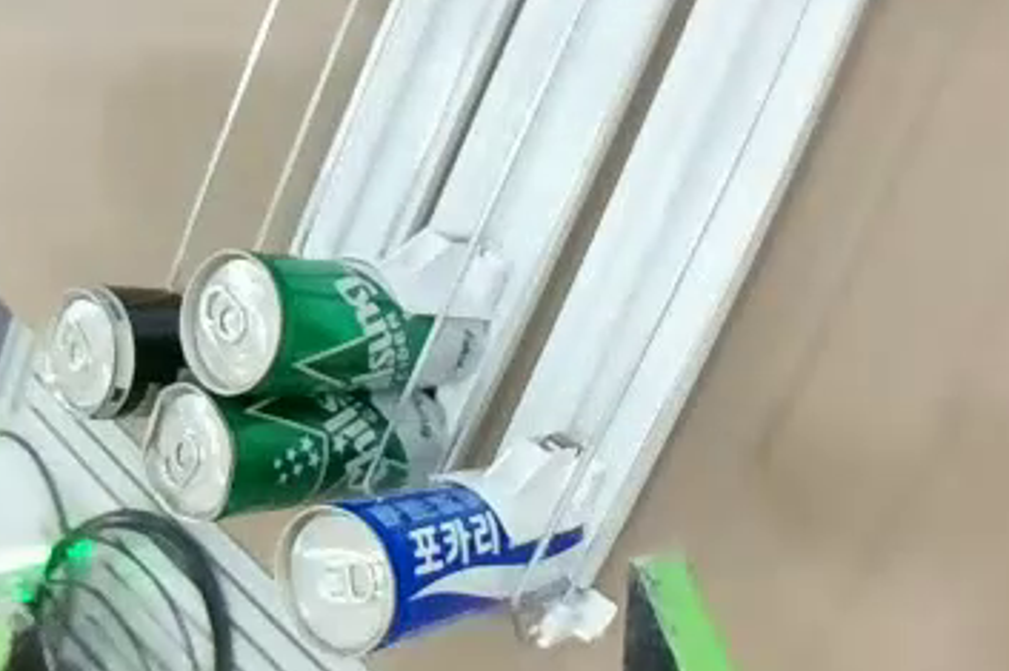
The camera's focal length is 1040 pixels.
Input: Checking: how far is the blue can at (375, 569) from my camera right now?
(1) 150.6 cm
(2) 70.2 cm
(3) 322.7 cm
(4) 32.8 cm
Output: 4
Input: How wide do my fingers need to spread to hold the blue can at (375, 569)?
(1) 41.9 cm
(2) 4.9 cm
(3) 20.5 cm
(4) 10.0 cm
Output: 2
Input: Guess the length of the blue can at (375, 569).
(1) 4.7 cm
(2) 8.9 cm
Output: 2
